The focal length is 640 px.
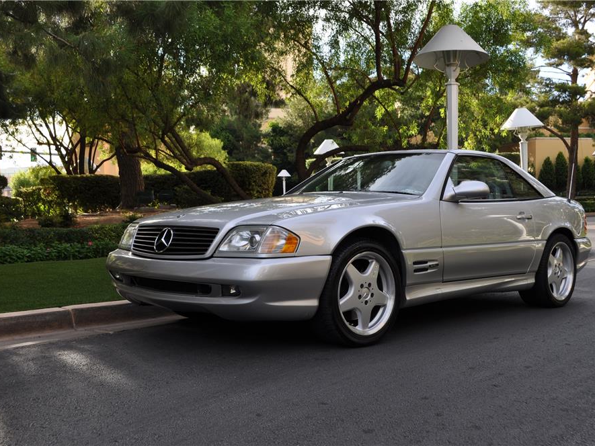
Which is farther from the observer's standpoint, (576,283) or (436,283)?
(576,283)

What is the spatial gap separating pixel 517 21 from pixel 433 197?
34.3 feet

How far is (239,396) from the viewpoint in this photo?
3.64 m

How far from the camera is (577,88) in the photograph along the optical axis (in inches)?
1315

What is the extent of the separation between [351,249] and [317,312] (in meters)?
0.51

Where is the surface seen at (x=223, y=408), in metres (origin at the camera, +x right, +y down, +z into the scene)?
(-0.40, 1.00, 3.46)

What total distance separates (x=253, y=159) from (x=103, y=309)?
50.3m

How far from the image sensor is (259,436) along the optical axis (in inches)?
120

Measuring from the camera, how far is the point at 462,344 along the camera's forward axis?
4.89 m

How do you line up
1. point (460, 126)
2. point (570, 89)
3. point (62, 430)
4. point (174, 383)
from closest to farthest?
point (62, 430)
point (174, 383)
point (460, 126)
point (570, 89)

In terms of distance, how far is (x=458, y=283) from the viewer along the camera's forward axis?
5.35 m

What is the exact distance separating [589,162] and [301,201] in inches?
1810

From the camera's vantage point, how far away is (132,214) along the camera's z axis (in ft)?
56.8

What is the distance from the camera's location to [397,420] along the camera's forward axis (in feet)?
10.7

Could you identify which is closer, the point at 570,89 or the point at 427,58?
the point at 427,58

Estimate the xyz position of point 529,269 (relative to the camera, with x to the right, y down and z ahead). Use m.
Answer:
(2.21, 0.44, 6.08)

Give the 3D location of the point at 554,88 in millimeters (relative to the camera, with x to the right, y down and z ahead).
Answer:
(13709, -7141, 33951)

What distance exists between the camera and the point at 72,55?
9685mm

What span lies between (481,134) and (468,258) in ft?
43.4

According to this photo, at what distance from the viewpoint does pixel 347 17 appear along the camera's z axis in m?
13.8

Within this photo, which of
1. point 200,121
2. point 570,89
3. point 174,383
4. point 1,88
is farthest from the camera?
point 570,89

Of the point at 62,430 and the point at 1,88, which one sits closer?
the point at 62,430

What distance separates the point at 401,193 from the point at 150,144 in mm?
9924
